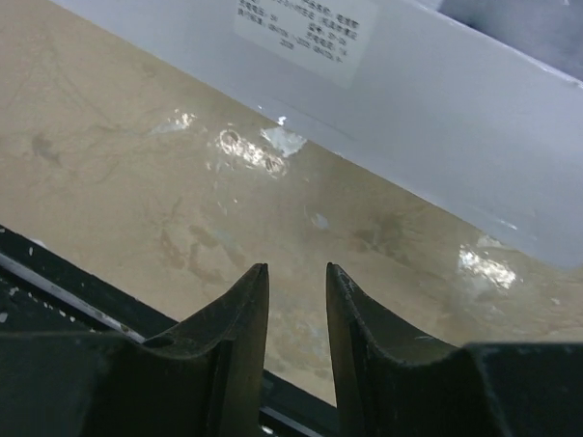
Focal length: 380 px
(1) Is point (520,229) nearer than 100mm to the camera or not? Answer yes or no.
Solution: no
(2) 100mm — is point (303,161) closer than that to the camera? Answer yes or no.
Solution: no
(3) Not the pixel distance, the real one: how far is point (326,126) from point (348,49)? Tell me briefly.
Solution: Around 30mm, point to point.
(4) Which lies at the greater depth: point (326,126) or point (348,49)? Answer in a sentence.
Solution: Point (326,126) sits farther back.
